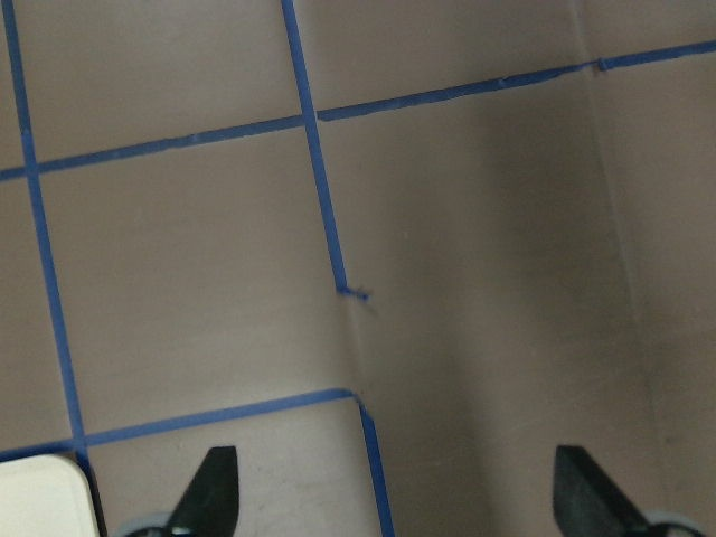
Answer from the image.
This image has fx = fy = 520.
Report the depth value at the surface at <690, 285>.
approximately 439 mm
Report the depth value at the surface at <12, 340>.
approximately 436 mm
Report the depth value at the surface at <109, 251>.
approximately 438 mm
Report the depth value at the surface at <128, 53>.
approximately 446 mm
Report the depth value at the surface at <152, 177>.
approximately 441 mm
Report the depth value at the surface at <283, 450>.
approximately 433 mm
